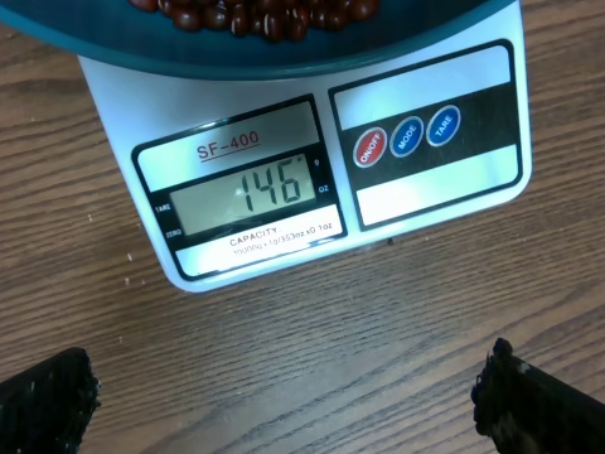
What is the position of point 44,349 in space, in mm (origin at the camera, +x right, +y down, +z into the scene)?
(-116, 55, 180)

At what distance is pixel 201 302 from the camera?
0.595 feet

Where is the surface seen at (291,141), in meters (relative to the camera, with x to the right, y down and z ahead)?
(-0.004, -0.031, 0.150)

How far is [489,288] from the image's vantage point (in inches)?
7.52

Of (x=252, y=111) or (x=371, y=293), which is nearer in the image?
(x=252, y=111)

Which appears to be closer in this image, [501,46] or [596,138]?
[501,46]

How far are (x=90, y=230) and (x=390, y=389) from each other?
0.155 metres

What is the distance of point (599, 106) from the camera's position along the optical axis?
17.7 centimetres

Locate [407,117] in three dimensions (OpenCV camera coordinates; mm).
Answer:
(39, -40, 152)

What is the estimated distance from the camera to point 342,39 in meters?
0.108

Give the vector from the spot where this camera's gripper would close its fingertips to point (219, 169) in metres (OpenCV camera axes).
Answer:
(-0.028, -0.055, 0.056)

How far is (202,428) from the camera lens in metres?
0.194

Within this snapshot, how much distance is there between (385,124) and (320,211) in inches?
1.59

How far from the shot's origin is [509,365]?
8.9cm

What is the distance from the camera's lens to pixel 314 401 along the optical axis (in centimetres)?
19.6

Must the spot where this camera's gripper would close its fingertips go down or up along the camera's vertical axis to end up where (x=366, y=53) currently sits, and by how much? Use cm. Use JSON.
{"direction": "up", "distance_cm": 6.3}

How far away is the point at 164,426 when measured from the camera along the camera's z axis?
0.193m

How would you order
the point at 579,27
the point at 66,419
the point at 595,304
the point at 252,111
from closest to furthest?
the point at 66,419
the point at 252,111
the point at 579,27
the point at 595,304

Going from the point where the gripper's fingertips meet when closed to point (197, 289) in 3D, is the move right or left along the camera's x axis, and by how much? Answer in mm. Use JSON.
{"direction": "left", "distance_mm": 40}

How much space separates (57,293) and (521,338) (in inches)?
8.46

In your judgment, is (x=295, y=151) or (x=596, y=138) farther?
(x=596, y=138)

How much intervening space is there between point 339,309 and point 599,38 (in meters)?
0.158

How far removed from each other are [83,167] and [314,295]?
11.1 centimetres

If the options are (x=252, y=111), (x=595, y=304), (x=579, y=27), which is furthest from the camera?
(x=595, y=304)

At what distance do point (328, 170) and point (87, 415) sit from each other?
0.354 feet

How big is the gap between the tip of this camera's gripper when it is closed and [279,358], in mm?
99

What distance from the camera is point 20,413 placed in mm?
71
